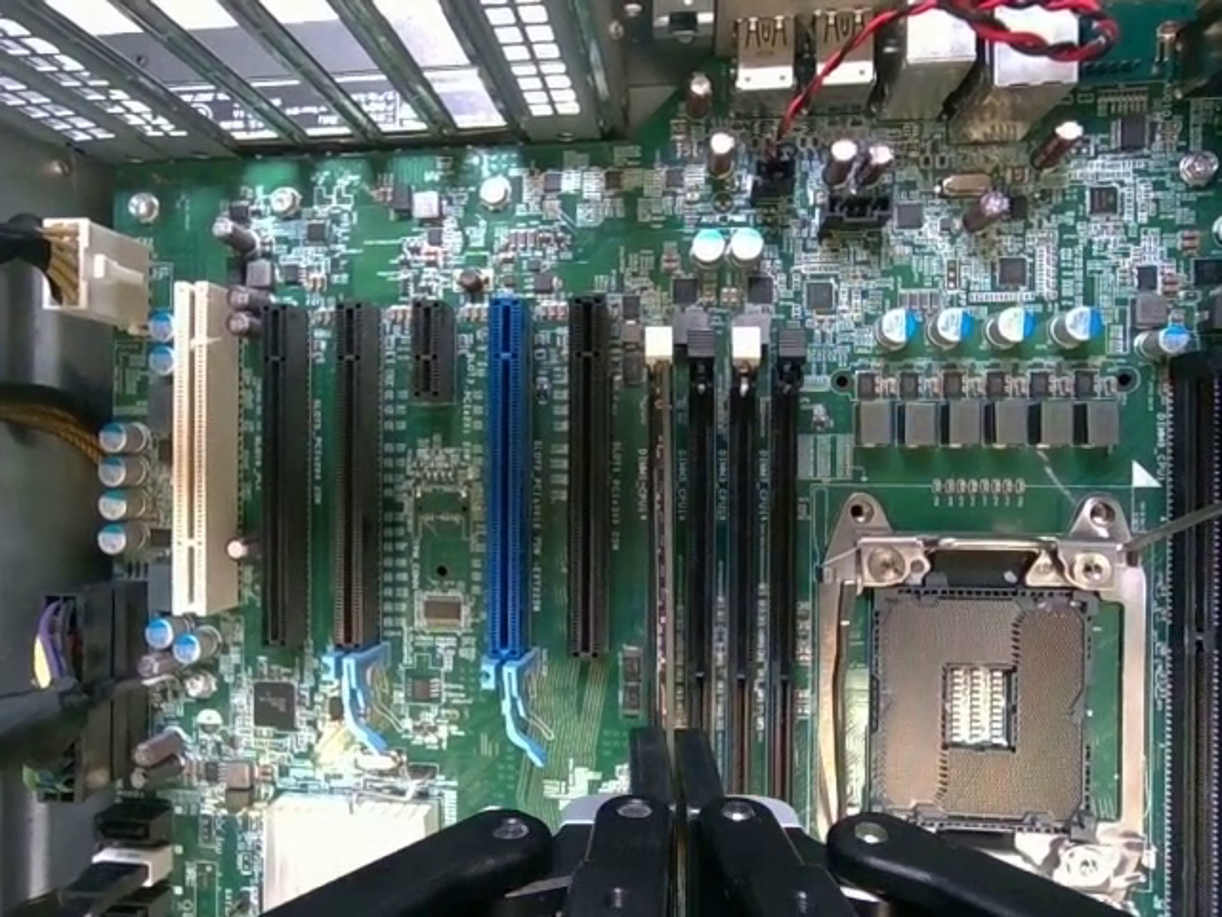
grip width for the bare CPU socket at [984, 667]: 4.8 cm.
the ram at [659, 533] range from camera: 18.9 cm.
